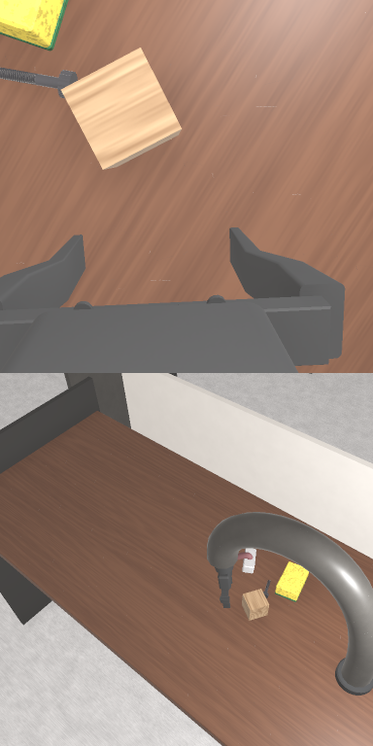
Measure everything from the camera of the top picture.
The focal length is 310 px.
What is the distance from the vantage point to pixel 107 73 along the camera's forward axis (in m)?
0.17

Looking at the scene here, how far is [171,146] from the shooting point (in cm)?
22.9

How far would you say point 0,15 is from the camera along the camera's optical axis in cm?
17.7

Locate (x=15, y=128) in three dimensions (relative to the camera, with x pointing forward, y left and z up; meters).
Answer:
(0.220, 0.127, 0.043)

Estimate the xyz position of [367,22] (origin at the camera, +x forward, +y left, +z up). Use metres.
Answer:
(0.231, -0.129, 0.118)

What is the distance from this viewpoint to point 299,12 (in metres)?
0.23

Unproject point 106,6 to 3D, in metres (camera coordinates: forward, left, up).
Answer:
(0.216, 0.058, 0.130)

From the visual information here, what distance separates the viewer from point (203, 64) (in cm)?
22.5

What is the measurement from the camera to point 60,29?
215mm

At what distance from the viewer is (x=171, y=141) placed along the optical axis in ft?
0.75

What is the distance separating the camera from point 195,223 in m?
0.24

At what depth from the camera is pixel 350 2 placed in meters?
0.23
